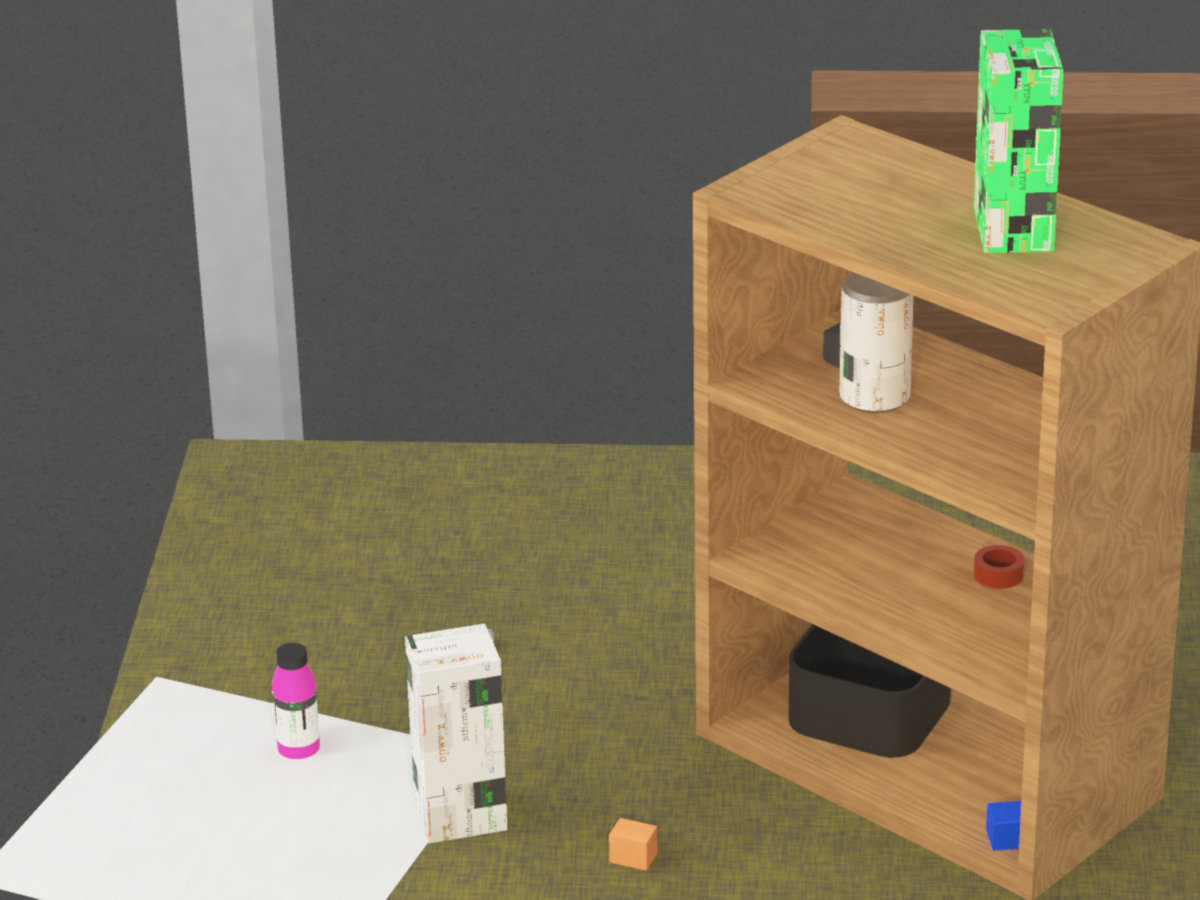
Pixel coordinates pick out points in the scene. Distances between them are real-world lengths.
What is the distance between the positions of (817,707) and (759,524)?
0.190 meters

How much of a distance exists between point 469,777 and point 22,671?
1743 mm

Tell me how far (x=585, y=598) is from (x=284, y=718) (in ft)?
1.349

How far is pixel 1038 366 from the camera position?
5.025 m

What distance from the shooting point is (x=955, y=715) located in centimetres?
355.5

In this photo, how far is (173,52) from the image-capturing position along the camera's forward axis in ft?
22.256

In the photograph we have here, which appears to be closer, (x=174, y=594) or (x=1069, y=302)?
(x=1069, y=302)

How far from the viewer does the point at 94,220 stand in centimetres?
618.5

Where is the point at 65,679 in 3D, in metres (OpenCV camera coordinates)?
(-0.746, 0.320, 4.974)

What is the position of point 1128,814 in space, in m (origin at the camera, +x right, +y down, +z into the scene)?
(0.507, 0.349, 3.415)

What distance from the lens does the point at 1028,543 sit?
3.859 meters

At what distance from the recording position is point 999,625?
131.52 inches

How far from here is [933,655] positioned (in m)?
3.300

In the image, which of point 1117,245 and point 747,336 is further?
point 747,336

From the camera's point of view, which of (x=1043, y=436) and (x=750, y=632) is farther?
(x=750, y=632)

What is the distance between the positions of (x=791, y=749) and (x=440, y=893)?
1.292 ft

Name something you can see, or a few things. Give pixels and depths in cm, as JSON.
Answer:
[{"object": "block", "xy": [1003, 825], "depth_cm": 334.8}, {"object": "box", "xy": [1018, 140], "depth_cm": 308.8}]

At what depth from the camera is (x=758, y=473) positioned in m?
3.461
